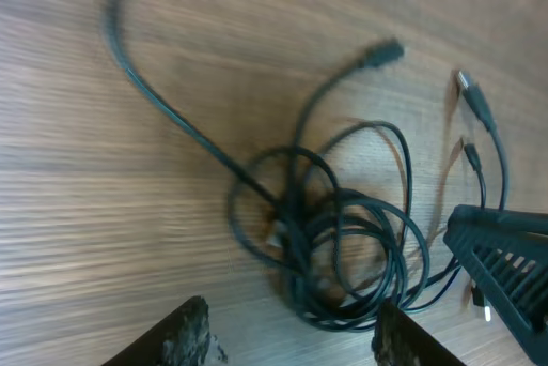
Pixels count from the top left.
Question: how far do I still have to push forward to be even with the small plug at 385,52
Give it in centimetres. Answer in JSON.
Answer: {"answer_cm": 15.2}

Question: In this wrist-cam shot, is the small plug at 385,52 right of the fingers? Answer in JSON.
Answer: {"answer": true}

